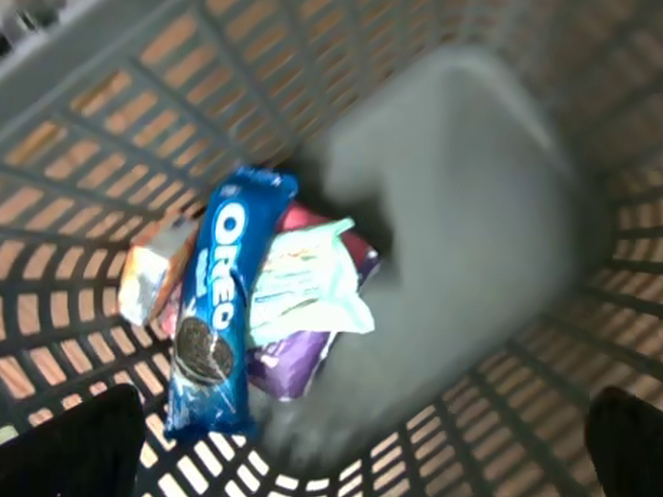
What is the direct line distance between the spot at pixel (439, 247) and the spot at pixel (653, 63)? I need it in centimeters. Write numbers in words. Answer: twenty centimetres
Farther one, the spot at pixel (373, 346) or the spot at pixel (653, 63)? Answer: the spot at pixel (373, 346)
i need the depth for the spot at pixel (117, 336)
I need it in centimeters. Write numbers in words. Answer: thirty-four centimetres
